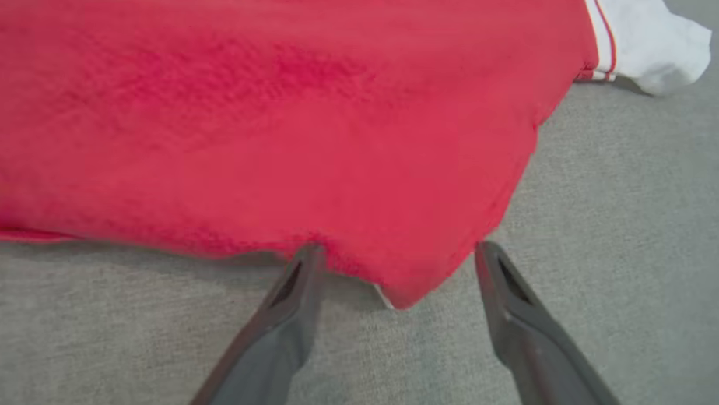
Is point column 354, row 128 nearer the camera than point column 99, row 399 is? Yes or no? no
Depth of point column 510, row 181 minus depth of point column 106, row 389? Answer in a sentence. Relative to point column 106, row 389, point column 510, row 181 is further back by 43 millimeters.
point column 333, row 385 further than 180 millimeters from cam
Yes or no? no
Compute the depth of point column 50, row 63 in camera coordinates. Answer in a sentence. The z-distance from the camera to point column 50, row 63 is 125 millimeters.
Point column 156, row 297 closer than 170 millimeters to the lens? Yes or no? yes
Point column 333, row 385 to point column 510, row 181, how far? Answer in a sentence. In the real scene, point column 333, row 385 and point column 510, row 181 are separated by 110 millimeters, point to point.
